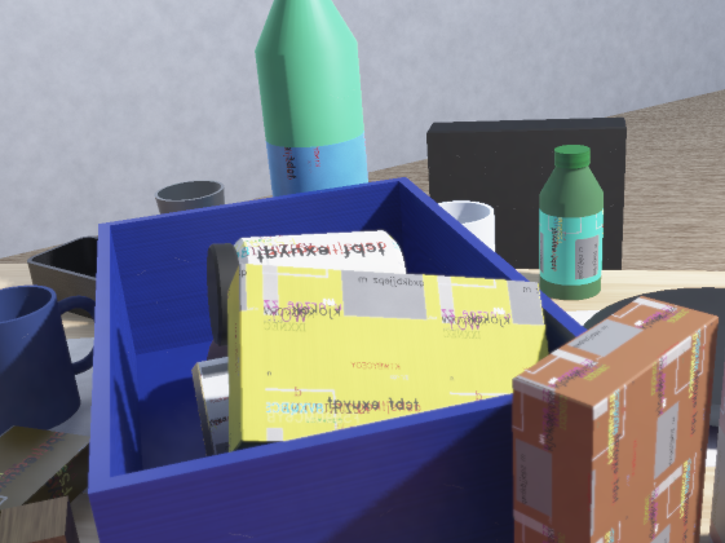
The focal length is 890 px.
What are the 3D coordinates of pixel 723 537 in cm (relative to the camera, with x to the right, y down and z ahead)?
(18.9, 13.9, 46.5)

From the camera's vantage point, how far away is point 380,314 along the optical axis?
1.536 feet

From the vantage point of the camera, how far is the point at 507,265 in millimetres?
568

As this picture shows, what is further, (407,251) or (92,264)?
(92,264)

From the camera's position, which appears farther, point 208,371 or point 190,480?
point 208,371

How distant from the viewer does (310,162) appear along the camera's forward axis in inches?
29.81

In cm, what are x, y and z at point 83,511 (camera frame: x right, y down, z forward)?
(-17.7, 15.2, 56.2)

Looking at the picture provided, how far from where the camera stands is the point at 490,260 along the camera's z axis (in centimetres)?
57.8

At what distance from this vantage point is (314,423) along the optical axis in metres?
0.43

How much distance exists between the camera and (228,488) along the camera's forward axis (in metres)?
0.39

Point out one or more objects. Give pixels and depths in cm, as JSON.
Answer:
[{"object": "bottle", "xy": [571, 228], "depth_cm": 76.8}, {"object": "box", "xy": [368, 347], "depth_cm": 45.8}, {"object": "mug", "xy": [22, 356], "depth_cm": 63.1}]

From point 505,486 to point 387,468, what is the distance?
0.06 meters

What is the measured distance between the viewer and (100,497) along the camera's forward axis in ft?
1.23

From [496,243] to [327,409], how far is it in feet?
6.21

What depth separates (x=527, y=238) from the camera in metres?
2.27

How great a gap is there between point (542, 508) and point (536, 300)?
17.1 centimetres
